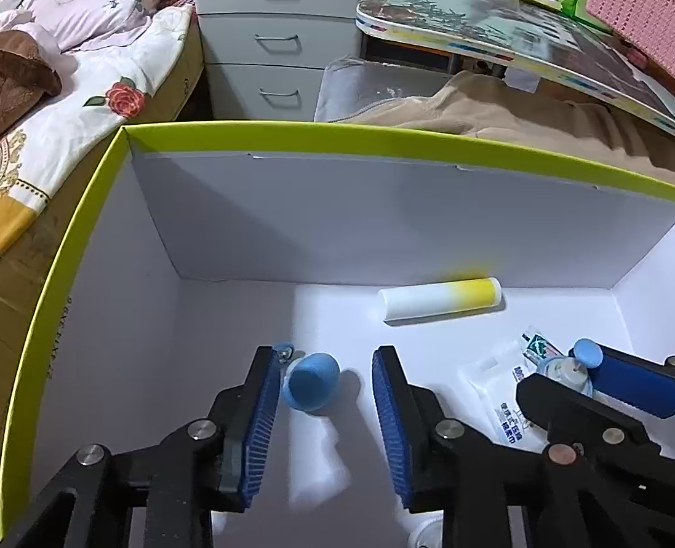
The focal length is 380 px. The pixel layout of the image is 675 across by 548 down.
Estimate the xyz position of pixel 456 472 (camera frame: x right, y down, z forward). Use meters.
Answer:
(0.024, 0.040, 0.065)

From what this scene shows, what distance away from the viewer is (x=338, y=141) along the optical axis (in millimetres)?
119

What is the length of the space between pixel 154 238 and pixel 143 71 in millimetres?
655

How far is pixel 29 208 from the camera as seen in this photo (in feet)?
1.236

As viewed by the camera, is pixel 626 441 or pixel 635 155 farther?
pixel 635 155

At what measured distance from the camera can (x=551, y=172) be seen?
0.127 m

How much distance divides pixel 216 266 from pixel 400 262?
8.9 cm

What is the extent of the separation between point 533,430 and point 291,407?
11.1 cm

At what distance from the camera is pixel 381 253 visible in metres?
0.170

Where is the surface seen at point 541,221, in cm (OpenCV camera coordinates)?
(9.2, -2.3, 15.0)

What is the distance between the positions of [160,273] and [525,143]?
291 millimetres

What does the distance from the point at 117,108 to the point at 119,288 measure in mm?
590

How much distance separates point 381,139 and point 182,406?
0.136 meters

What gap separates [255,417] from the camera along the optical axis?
0.083 metres

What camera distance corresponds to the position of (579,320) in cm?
19.4

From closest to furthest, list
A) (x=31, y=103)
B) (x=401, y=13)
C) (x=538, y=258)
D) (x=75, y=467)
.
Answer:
(x=75, y=467) → (x=538, y=258) → (x=401, y=13) → (x=31, y=103)

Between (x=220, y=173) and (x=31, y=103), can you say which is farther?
(x=31, y=103)

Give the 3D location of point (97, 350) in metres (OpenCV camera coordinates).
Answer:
(-0.073, 0.024, 0.097)

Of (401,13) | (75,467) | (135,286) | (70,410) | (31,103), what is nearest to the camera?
(75,467)

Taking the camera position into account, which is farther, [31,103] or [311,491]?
[31,103]

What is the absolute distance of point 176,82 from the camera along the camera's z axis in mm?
685

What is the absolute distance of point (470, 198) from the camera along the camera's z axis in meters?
0.141

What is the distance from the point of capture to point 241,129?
0.114 metres
